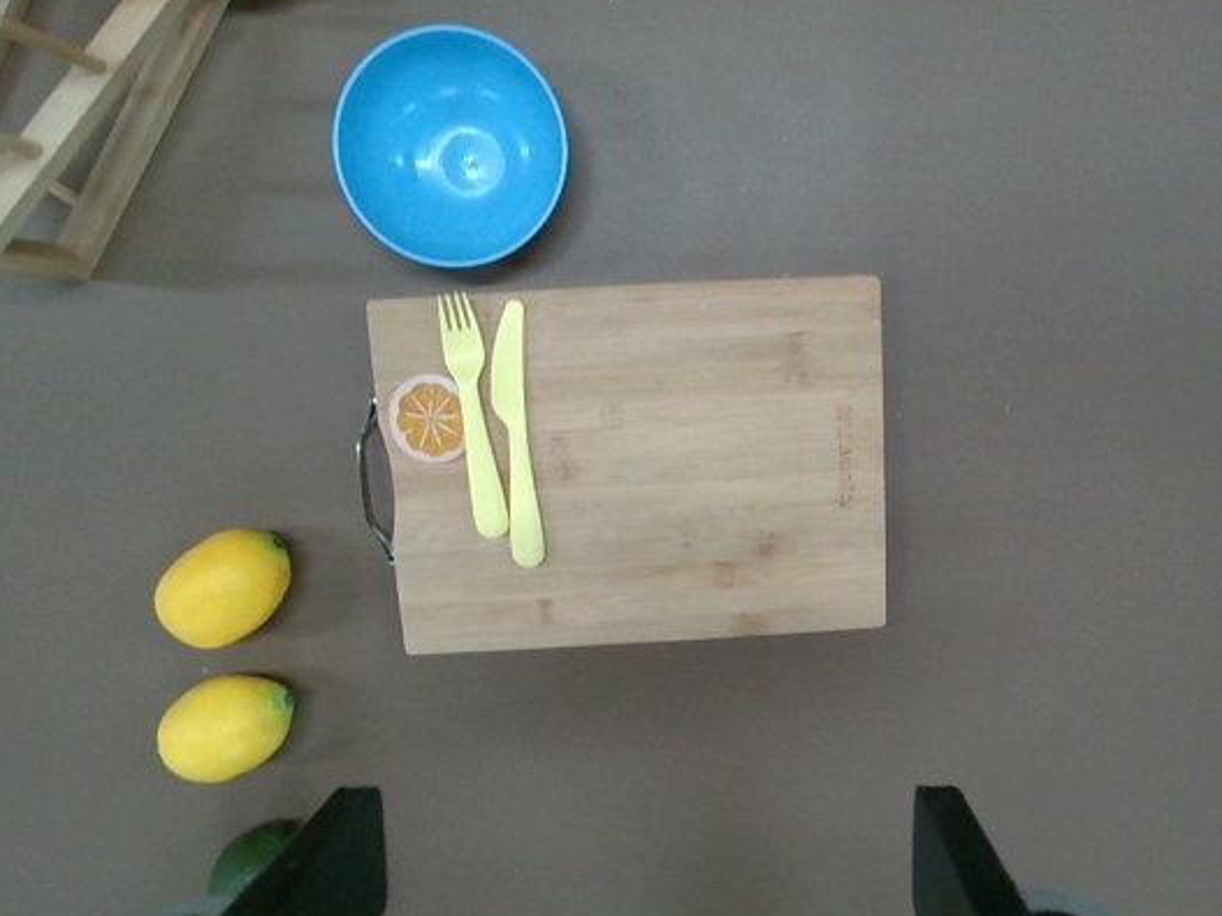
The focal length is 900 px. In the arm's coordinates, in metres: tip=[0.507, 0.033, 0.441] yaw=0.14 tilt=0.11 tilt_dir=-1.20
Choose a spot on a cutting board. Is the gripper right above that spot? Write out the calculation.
Cutting board: pixel (708, 423)
Going straight down, the gripper lands at: (674, 433)
Gap right in the picture ~ 0.022 m
Gap up in the picture ~ 0.006 m
Picture right, in the arm's axes = (cos(yaw), sin(yaw)) = (cos(0.14), sin(0.14)) = (0.990, 0.140)
Picture up, in the arm's axes = (-sin(yaw), cos(yaw)) = (-0.140, 0.990)
Move = gap right * picture right + gap up * picture up = 0.022 * (0.990, 0.140) + 0.006 * (-0.140, 0.990) = (0.021, 0.009) m
Target = tip + move = (0.507, 0.033) + (0.021, 0.009) = (0.528, 0.042) m
Distance to move = sqrt(0.021**2 + 0.009**2) = 0.023 m
Lined up (within 0.02 m)? 0.023 >= 0.02, so no
